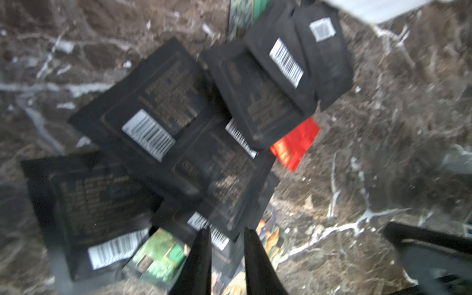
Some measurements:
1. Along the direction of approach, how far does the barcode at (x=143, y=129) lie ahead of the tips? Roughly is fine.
~35 mm.
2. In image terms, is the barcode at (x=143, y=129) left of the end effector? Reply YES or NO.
YES.
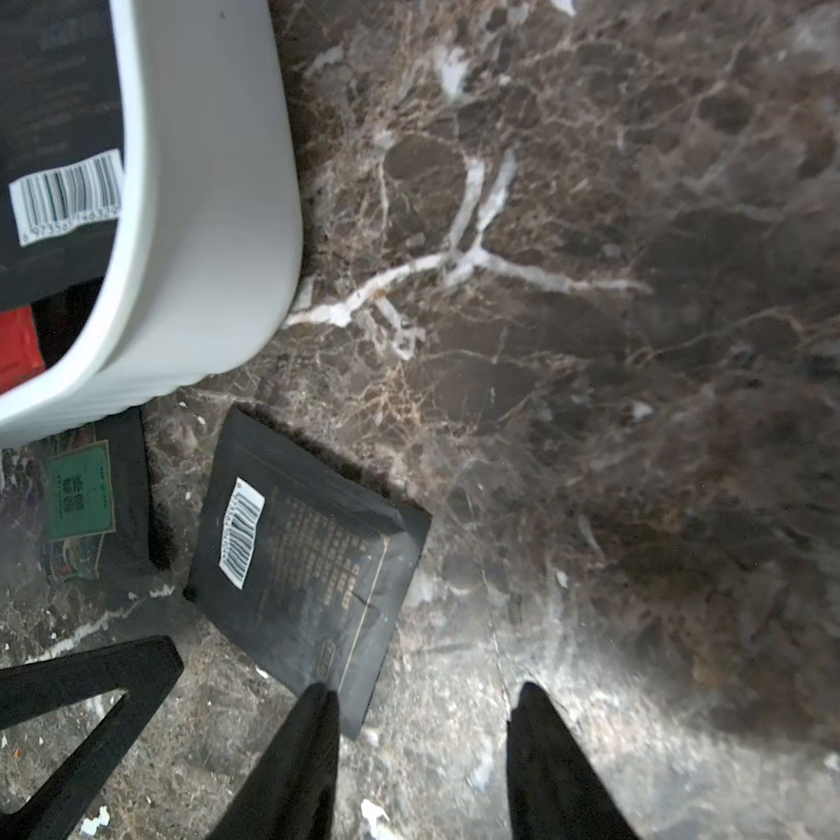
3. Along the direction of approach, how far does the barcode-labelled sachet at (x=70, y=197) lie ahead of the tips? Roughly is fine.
~76 mm.
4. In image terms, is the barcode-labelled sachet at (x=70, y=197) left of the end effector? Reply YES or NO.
YES.
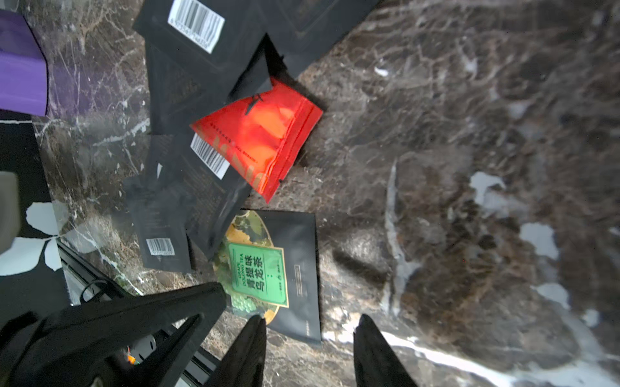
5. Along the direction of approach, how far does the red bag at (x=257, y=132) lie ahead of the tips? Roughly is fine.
~54 mm.
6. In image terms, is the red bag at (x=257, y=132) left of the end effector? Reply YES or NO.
YES.
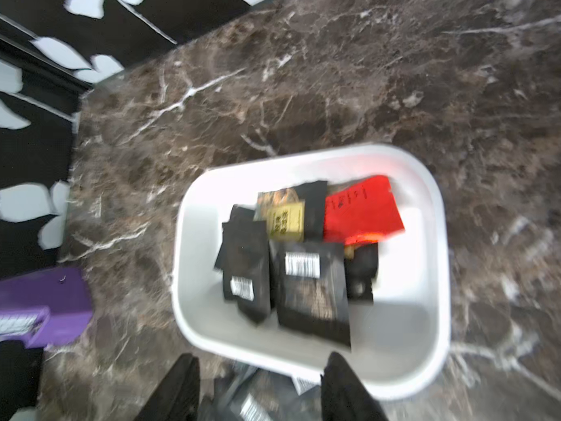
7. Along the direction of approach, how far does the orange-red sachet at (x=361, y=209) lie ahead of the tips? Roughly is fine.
~146 mm.
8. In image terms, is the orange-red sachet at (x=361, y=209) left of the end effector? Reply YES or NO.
NO.
